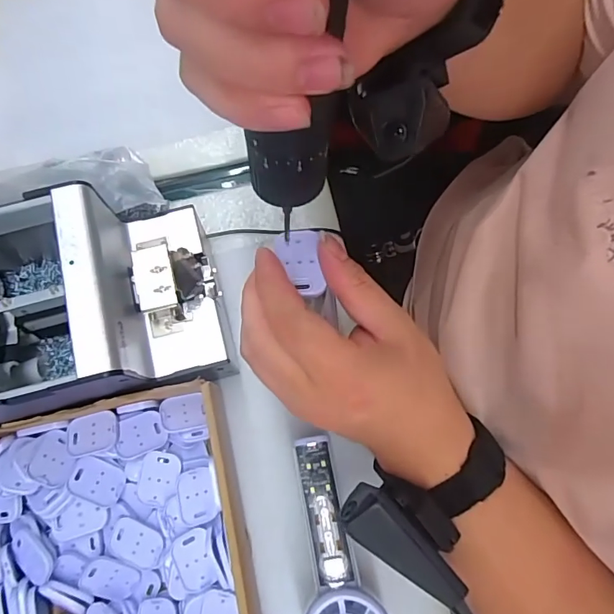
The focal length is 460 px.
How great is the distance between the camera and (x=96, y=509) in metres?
0.33

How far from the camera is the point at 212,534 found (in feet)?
1.09

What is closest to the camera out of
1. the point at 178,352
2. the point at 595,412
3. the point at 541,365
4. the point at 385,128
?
the point at 385,128

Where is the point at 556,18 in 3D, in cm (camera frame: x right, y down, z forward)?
(14.3, -16.7, 27.4)

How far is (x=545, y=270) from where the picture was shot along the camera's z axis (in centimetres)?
27.8

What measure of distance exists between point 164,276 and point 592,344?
25.3 centimetres

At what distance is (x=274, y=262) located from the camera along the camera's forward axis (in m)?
0.24

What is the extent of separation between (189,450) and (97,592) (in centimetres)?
11.6

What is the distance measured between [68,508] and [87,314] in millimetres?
168

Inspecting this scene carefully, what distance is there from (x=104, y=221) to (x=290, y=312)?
7.49 inches

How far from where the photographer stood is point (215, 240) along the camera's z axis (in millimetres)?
415

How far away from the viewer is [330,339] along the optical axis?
0.23m

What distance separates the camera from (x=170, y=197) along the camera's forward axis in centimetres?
43.1

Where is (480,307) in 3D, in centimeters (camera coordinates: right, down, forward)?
(11.7, 0.0, 32.5)

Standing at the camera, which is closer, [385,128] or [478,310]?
[385,128]

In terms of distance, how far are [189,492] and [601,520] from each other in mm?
253

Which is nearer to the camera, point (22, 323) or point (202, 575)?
point (22, 323)

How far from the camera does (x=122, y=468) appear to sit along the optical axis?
0.35 metres

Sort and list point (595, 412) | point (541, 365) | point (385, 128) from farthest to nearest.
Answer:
point (541, 365) → point (595, 412) → point (385, 128)

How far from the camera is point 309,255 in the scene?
0.843ft

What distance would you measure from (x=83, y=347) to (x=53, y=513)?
15.6cm

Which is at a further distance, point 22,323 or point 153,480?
point 153,480

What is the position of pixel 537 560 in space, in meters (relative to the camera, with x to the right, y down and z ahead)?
(0.133, 0.148, 0.285)
